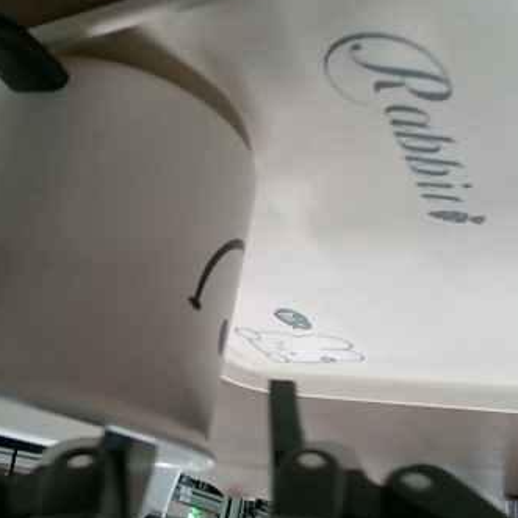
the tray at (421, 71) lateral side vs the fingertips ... right
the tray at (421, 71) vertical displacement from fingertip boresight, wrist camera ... up 95 mm
